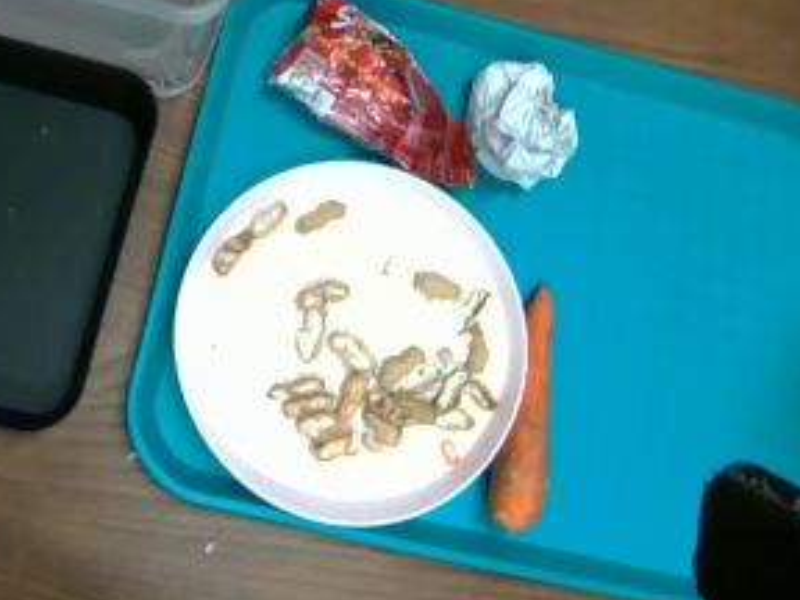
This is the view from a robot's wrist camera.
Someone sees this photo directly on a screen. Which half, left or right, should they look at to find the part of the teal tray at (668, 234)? right
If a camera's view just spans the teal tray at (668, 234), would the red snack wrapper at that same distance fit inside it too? yes
